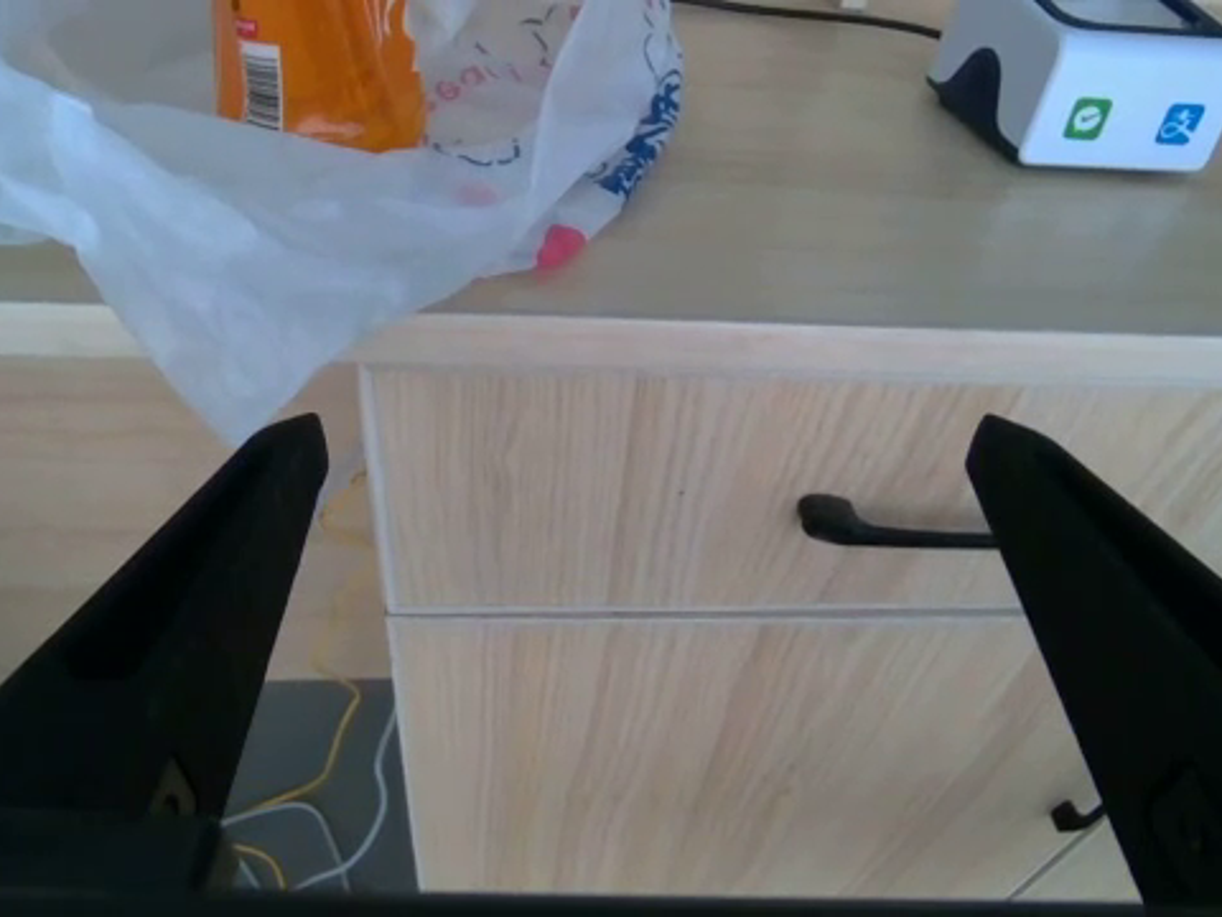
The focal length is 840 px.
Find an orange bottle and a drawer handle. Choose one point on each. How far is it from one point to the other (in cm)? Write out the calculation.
Orange bottle: pixel (319, 80), depth ≈ 26.1 cm
Drawer handle: pixel (833, 523), depth ≈ 31.9 cm
Difference in the image plane ≈ 22.7 cm
Depth difference = 31.9 - 26.1 = 5.8 cm
Total distance = sqrt(difference in the image plane^2 + depth difference^2) = sqrt(22.7^2 + 5.8^2) = 23.4 cm
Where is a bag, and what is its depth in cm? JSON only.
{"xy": [263, 240], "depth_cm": 19.3}
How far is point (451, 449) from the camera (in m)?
0.29
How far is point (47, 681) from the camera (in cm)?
7.6
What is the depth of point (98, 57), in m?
0.26
